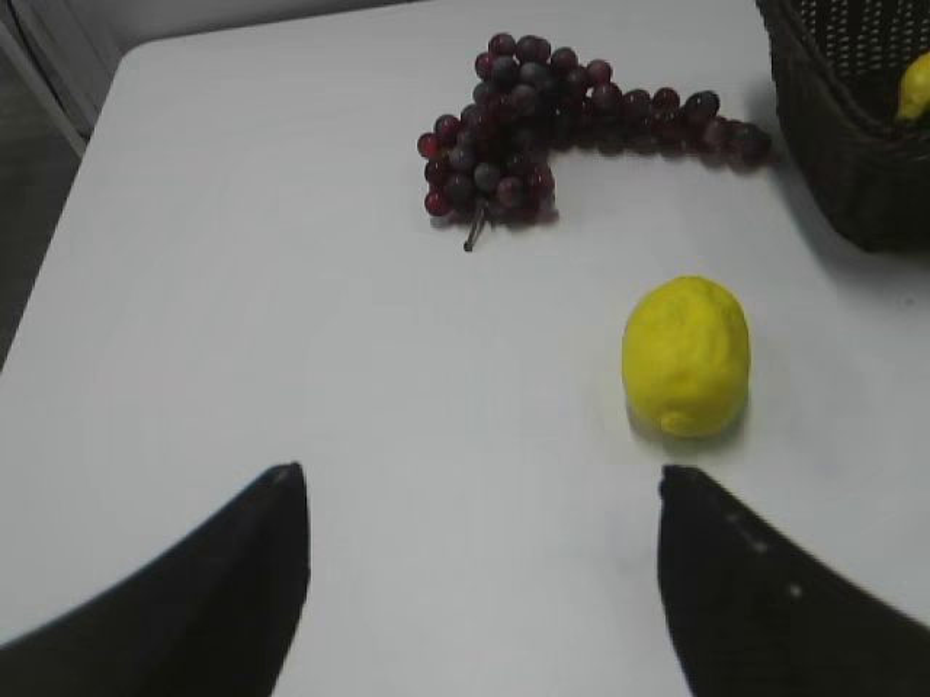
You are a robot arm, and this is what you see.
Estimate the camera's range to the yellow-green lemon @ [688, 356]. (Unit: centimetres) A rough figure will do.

33 centimetres

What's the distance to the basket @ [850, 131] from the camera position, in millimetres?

355 millimetres

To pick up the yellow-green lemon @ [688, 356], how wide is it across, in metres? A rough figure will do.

0.06 metres

